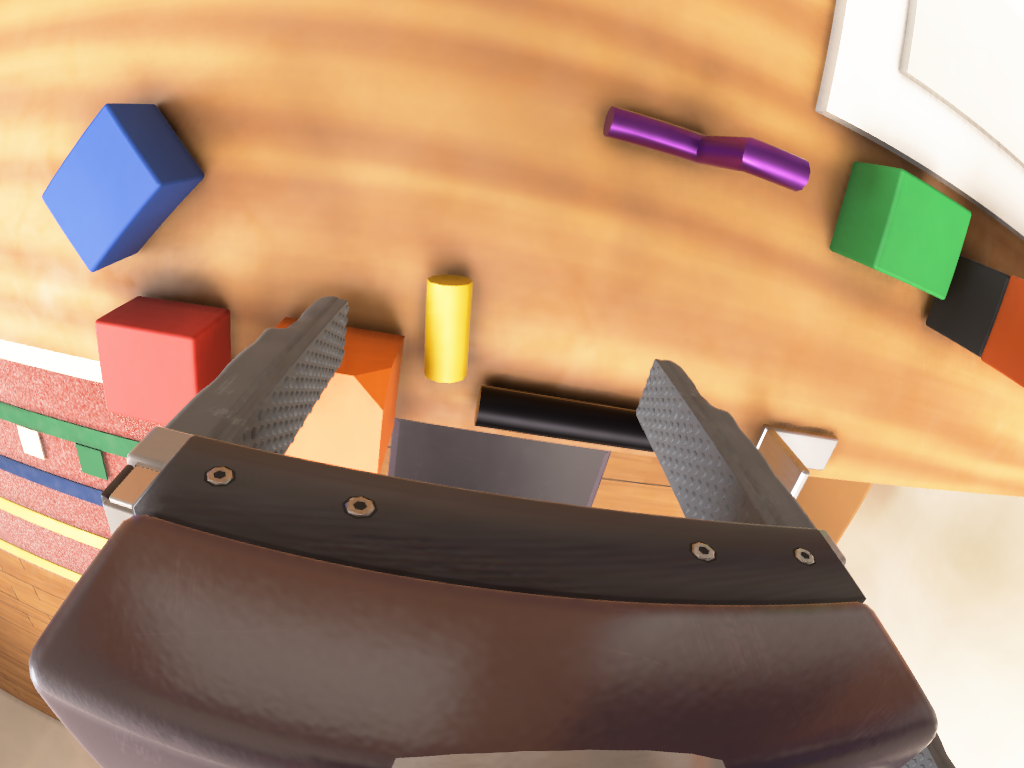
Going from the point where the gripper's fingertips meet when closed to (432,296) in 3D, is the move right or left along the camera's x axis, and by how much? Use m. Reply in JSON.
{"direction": "left", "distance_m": 0.029}

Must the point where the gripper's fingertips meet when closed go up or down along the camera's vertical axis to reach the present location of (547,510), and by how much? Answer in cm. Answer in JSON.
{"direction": "down", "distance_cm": 2.7}

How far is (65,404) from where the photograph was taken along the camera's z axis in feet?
3.497

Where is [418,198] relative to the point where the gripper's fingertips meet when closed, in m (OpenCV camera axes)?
(-0.036, -0.072, 0.031)

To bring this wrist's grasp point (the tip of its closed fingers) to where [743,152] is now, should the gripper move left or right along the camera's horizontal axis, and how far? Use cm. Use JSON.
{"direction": "right", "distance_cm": 8.8}

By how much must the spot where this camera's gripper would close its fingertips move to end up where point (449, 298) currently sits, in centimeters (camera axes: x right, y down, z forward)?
(-2.2, -2.7, 3.2)

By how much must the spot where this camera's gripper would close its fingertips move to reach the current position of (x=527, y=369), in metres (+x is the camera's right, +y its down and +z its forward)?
(0.012, 0.002, 0.069)

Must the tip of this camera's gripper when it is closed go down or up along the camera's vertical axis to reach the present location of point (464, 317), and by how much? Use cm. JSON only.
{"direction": "up", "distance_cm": 2.0}

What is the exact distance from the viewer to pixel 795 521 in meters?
0.104

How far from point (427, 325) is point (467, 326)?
0.018 metres

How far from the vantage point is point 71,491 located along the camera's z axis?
118.3 centimetres

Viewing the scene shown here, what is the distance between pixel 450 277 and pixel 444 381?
0.047 meters

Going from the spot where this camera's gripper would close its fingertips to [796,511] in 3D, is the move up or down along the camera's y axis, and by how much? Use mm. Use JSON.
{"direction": "down", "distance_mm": 39}

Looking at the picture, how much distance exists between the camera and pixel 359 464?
215 millimetres

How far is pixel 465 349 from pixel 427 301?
0.028 m

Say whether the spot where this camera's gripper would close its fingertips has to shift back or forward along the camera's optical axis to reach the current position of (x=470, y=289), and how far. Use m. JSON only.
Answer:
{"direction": "forward", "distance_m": 0.038}

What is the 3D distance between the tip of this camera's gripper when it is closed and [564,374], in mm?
77

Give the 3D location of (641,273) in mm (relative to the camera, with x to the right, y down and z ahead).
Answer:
(60, -51, 235)

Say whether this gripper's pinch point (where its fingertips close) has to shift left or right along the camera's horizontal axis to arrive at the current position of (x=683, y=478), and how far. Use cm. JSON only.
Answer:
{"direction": "right", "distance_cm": 5.5}

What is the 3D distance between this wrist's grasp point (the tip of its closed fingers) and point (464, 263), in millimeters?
66
